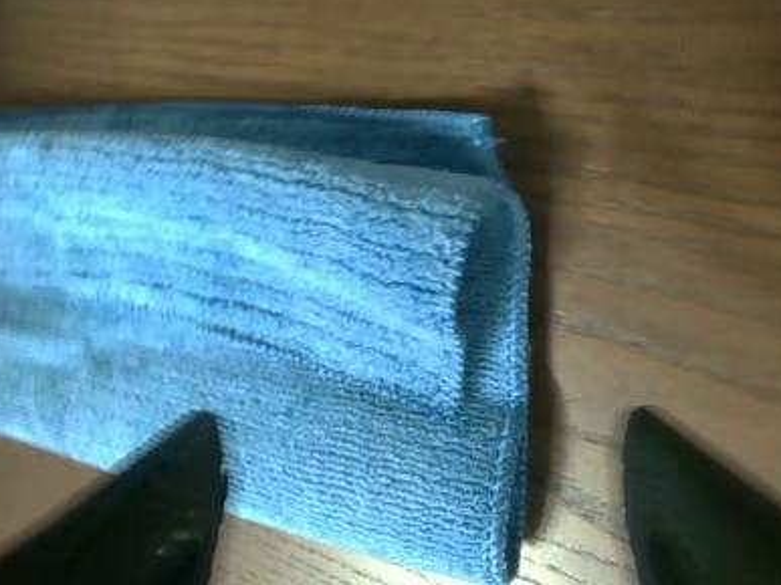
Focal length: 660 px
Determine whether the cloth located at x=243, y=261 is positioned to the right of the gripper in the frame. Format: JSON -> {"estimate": false}
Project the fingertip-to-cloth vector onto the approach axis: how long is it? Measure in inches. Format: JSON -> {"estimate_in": 3.5}
